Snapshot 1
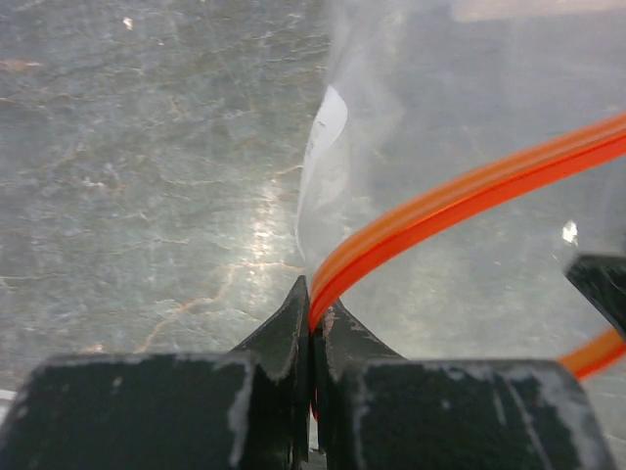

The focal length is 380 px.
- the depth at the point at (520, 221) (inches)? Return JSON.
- {"estimate_in": 13.5}
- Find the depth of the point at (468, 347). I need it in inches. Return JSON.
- {"estimate_in": 14.2}
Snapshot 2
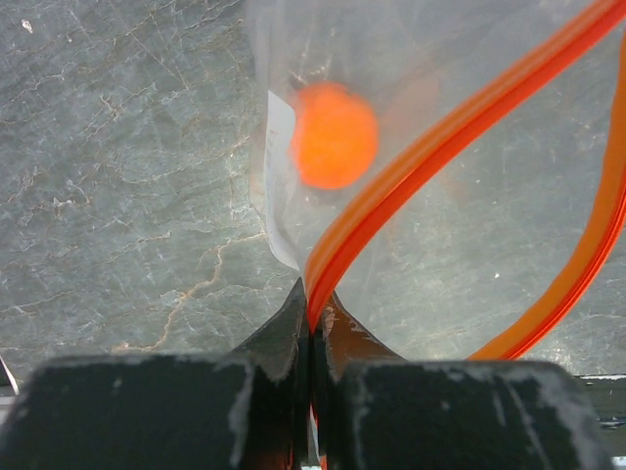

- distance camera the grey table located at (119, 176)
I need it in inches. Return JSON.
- {"estimate_in": 13.7}
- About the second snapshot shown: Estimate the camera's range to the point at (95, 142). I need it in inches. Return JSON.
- {"estimate_in": 13.3}
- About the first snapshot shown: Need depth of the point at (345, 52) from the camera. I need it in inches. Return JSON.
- {"estimate_in": 13.1}
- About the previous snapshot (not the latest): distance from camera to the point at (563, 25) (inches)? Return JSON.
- {"estimate_in": 12.7}
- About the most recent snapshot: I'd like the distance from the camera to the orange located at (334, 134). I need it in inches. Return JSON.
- {"estimate_in": 13.0}
